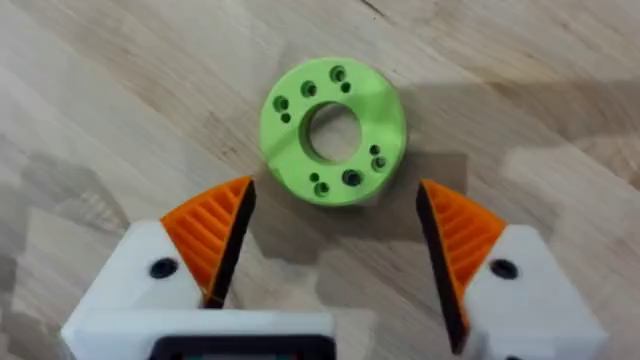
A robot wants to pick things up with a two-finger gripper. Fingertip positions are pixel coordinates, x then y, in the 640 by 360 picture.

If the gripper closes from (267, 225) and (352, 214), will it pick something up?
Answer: No

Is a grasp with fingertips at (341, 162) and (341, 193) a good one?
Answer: No

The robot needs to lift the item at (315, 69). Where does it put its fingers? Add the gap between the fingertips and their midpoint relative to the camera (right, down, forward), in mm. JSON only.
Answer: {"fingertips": [[313, 45], [332, 129]], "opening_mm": 52, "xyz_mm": [-1, -53, 225]}

